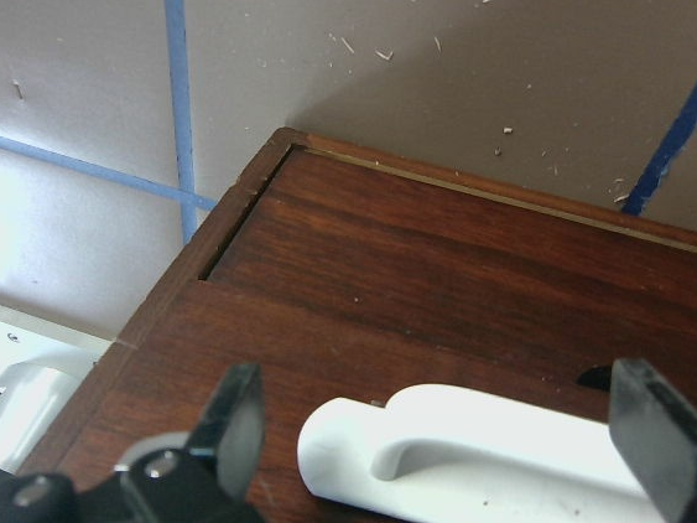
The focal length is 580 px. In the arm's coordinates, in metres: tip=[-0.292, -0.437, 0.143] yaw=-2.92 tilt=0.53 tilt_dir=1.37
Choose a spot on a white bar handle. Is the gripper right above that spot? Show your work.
White bar handle: pixel (483, 450)
Going straight down, the gripper lands at: (494, 110)
Offset right in the image ≈ 0.015 m
Offset up in the image ≈ -0.018 m
Image right, in the arm's axes = (cos(yaw), sin(yaw)) = (cos(-2.92), sin(-2.92)) = (-0.976, -0.220)
Image up, in the arm's axes = (-sin(yaw), cos(yaw)) = (0.220, -0.976)
Move = offset right × image right + offset up × image up = 0.015 × (-0.976, -0.220) + (-0.018) × (0.220, -0.976) = (-0.019, 0.014) m
New position = tip + move = (-0.292, -0.437) + (-0.019, 0.014) = (-0.311, -0.423) m
Length of the move = √((-0.019)² + 0.014²) = 0.024 m
Lined up (within 0.02 m)? 0.024 ≥ 0.02, so no
